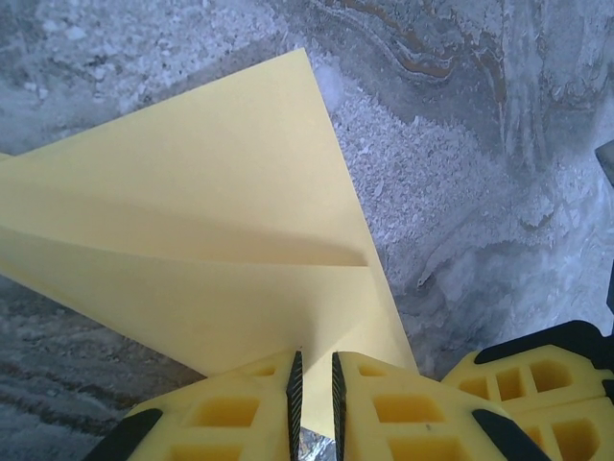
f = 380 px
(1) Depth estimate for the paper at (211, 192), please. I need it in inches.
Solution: 3.3 in
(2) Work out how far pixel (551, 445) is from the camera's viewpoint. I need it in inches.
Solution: 3.8 in
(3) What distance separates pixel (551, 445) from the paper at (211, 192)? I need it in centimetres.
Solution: 10.8 cm
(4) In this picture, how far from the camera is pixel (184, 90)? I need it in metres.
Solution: 0.081 m
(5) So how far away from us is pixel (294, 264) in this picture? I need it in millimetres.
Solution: 97 mm
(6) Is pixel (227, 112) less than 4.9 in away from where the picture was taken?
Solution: yes
